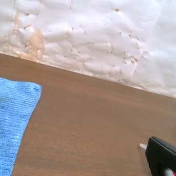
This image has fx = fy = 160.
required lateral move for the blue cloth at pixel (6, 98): Left.
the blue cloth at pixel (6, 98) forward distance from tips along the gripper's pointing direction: 25 cm.
